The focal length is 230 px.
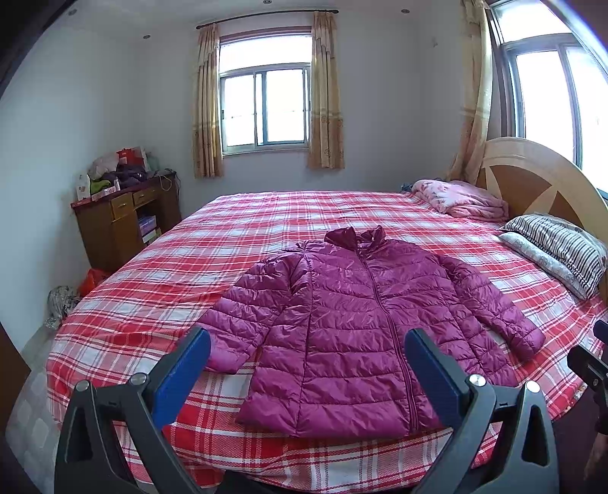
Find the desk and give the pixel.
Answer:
[122, 224]

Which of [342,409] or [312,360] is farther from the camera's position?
[312,360]

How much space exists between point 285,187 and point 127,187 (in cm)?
152.5

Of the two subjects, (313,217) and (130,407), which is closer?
(130,407)

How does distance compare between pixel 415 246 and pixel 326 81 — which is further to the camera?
pixel 326 81

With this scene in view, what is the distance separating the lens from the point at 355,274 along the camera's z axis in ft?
1.728

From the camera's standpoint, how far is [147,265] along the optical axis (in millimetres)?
616

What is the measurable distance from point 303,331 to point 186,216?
8.199 ft

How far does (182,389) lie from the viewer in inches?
3.07

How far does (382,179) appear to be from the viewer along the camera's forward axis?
2199mm

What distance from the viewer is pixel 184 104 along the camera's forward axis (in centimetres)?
182.4

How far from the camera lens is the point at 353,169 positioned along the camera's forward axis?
2.170 m

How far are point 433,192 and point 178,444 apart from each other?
146.3 centimetres

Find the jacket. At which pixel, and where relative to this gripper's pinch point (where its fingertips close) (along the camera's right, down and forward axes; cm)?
(353, 327), offset (7.7, 7.5, 25.0)

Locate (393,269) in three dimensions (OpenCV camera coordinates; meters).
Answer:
(0.209, 0.018, 0.552)

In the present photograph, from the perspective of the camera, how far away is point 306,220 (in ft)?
3.169

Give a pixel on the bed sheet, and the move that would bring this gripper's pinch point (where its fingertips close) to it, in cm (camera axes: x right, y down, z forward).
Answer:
[236,243], offset (-23.8, -9.5, 63.0)

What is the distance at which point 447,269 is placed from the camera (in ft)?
1.715

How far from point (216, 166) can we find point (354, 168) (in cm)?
138.3

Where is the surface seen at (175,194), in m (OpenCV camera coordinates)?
(-1.429, -0.729, 2.195)
